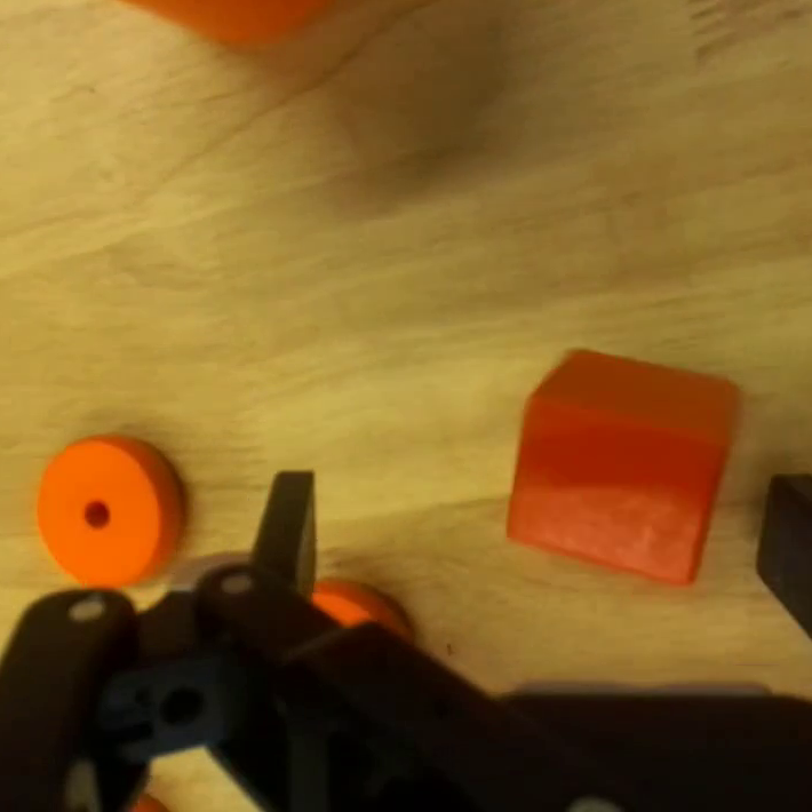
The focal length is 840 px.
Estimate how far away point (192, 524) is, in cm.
20.3
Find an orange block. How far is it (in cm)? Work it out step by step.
Position in the image: (629, 419)
Edges: (522, 435), (716, 486)
Size in pixels = sqrt((716 - 522)**2 + (486 - 435)**2) = 201 px
Real size ~ 3.2 cm
Depth = focal length * real size / size in pixels = 840 * 3.2 / 201 = 13.4 cm
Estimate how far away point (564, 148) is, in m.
0.172
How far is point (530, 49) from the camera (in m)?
0.173
